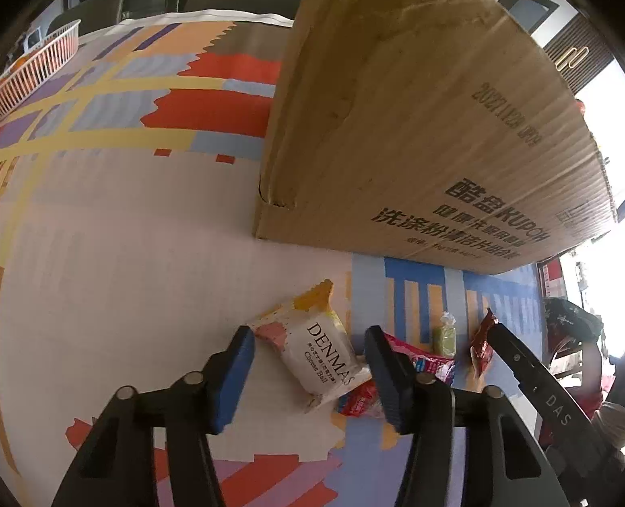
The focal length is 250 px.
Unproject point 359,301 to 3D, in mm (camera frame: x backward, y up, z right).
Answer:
(-153, -30, 30)

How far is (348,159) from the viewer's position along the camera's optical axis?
0.247ft

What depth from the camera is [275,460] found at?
4.07 inches

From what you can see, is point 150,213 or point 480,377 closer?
point 150,213

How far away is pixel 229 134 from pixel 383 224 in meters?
0.137

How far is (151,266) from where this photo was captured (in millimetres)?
122

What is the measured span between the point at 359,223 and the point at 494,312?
0.188 metres

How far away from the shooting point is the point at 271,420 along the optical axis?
11.3cm

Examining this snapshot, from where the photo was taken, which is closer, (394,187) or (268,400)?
(394,187)

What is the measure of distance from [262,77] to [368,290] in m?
0.236

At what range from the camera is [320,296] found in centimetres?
12.5

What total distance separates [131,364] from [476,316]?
0.262 m

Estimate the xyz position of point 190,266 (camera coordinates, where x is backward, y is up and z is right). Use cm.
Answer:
(-13.0, -0.7, -7.0)

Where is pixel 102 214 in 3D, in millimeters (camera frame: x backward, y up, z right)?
(-120, 29, -141)

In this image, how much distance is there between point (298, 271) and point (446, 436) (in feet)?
0.388

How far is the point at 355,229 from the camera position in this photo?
12.6 centimetres

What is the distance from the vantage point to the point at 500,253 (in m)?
0.142

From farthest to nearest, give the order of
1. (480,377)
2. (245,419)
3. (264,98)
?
(264,98), (480,377), (245,419)

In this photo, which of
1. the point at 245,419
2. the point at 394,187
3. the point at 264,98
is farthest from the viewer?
the point at 264,98

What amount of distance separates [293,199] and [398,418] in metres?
0.091

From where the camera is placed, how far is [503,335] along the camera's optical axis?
132mm

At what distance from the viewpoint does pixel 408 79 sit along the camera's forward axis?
1.76 inches

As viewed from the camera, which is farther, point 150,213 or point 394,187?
point 150,213
